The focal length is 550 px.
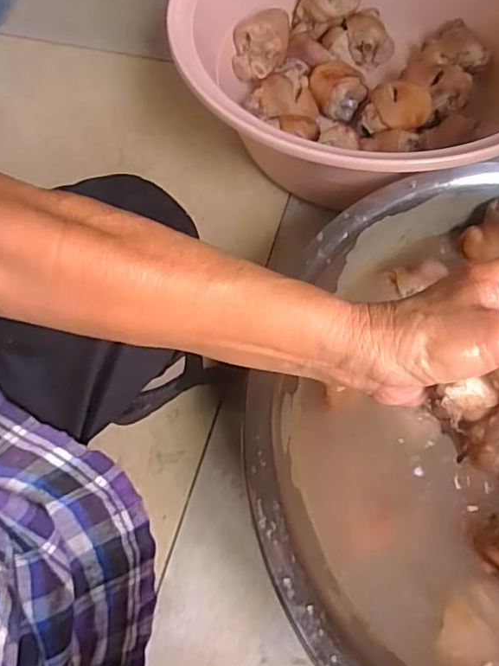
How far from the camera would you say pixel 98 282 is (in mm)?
244

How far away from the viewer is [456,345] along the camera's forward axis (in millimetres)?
228

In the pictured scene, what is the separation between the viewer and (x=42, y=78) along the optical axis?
36.30 inches

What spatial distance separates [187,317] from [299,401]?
12.65 inches

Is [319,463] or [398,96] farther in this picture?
[398,96]

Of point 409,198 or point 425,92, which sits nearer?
point 409,198

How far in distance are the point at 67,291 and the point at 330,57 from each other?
72.5cm

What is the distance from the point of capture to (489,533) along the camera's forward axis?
0.496 m

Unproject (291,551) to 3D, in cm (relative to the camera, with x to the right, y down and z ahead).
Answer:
(3.6, 16.0, 45.7)

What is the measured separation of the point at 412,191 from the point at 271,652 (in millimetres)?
468

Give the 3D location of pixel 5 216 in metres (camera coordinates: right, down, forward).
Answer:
(-0.099, -0.050, 0.235)

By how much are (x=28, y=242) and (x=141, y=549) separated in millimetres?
210

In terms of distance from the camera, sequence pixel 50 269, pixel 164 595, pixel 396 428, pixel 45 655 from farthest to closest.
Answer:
pixel 164 595
pixel 396 428
pixel 45 655
pixel 50 269

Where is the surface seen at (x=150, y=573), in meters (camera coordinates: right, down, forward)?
(-0.053, 0.133, 0.362)

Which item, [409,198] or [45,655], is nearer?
[45,655]

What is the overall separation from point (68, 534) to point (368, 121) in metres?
0.612

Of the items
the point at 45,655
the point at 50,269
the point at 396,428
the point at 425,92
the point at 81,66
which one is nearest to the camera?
the point at 50,269

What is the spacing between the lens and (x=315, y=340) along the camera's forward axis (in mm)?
245

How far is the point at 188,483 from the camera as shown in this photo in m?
0.648

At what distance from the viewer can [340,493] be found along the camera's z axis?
544 mm

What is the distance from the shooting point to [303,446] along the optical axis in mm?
549

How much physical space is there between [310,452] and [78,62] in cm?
77.8

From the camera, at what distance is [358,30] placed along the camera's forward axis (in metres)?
0.797
